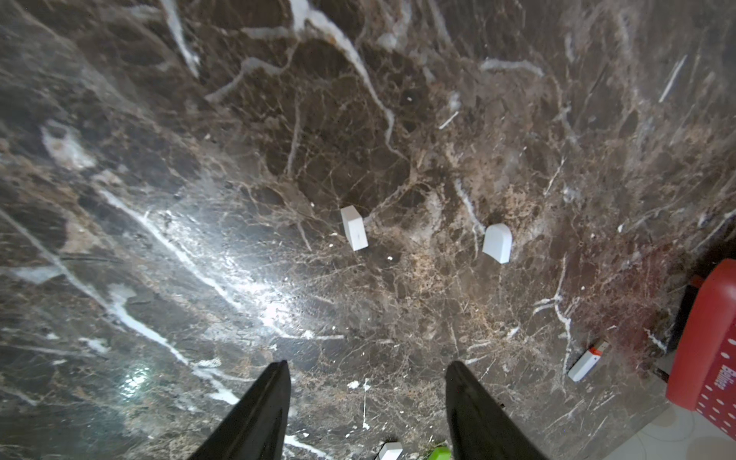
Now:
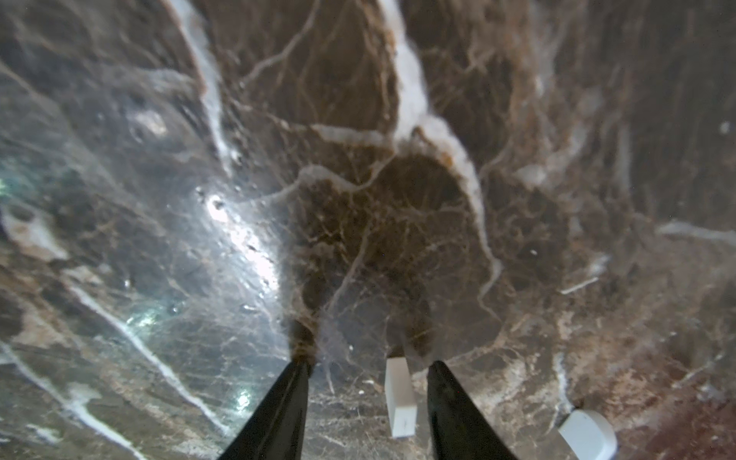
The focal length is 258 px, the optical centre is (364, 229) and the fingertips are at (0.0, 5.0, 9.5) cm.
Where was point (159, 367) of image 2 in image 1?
[176, 253]
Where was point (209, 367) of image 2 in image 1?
[214, 245]
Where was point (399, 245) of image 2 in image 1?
[321, 110]
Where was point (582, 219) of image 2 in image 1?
[430, 68]
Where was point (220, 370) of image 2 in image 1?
[223, 246]
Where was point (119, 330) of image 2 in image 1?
[141, 223]
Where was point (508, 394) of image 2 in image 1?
[435, 224]
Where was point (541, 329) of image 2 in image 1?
[437, 161]
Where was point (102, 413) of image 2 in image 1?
[139, 312]
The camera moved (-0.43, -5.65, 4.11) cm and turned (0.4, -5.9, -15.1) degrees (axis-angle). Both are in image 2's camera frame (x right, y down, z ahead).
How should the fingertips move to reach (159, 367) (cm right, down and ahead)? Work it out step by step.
Same point in image 1: (176, 253)
Lens distortion: small
Corrected for the turn = (176, 253) rotated by (-0.4, 5.9, 15.1) degrees = (214, 210)
Parallax in y = 210 − 367 = -157 px
Pixels from centre = 210 − 229 = -19 px
Depth = (focal length × move down − pixels from centre × move ahead) ÷ parallax = (258 × (-5.65) − (-19) × 4.11) ÷ (-157) = (-1457.7 − (-78.09)) ÷ (-157) = -1379.61 ÷ (-157) = 8.8 cm
Right of the camera ≈ -7.0 cm
Down from the camera ≈ 4.4 cm
Offset = (right, down, depth) − fingertips = (-7.0, 4.4, 8.8) − (0.0, 5.0, 9.5) = (-7.0, -0.6, -0.7) cm
Is that point where the fingertips would close? no
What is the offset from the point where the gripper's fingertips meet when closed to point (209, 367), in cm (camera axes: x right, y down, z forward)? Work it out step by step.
Same point in image 1: (214, 245)
Lens distortion: small
Corrected for the turn = (214, 245) rotated by (-0.4, 5.9, 15.1) degrees = (248, 212)
Parallax in y = 212 − 367 = -155 px
Pixels from centre = 212 − 229 = -17 px
Depth = (focal length × move down − pixels from centre × move ahead) ÷ parallax = (258 × (-5.65) − (-17) × 4.11) ÷ (-155) = (-1457.7 − (-69.87)) ÷ (-155) = -1387.83 ÷ (-155) = 9.0 cm
Right of the camera ≈ -5.4 cm
Down from the camera ≈ 4.5 cm
Offset = (right, down, depth) − fingertips = (-5.4, 4.5, 9.0) − (0.0, 5.0, 9.5) = (-5.4, -0.5, -0.5) cm
Is that point where the fingertips would close? no
